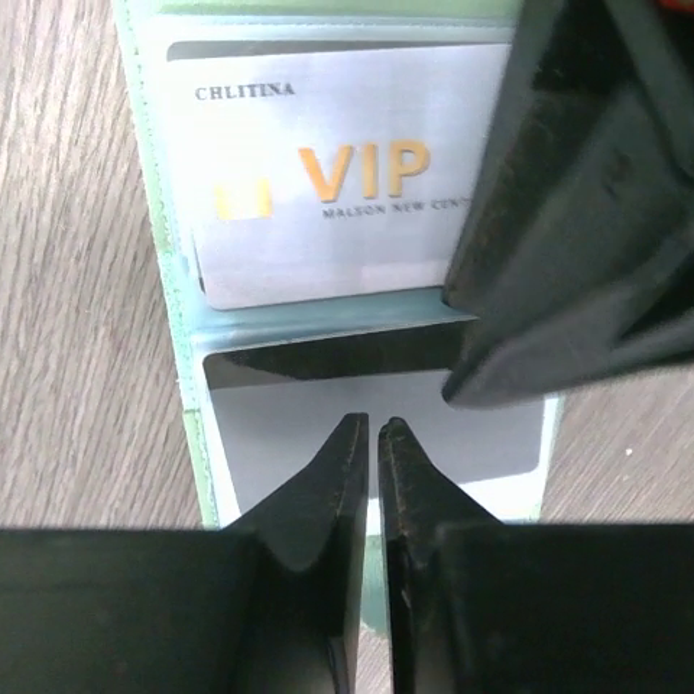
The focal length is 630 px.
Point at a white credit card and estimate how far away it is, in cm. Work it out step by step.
Location: (324, 152)
Endpoints: (332, 51), (346, 295)
Size in pixels = sqrt((346 - 332)^2 + (295 - 51)^2) = 244 px
True size: about 5.3 cm
Depth = focal length * true size / size in pixels = 630 * 5.3 / 244 = 13.7 cm
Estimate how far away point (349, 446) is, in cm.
12.0
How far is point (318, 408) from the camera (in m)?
0.157
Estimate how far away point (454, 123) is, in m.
0.129
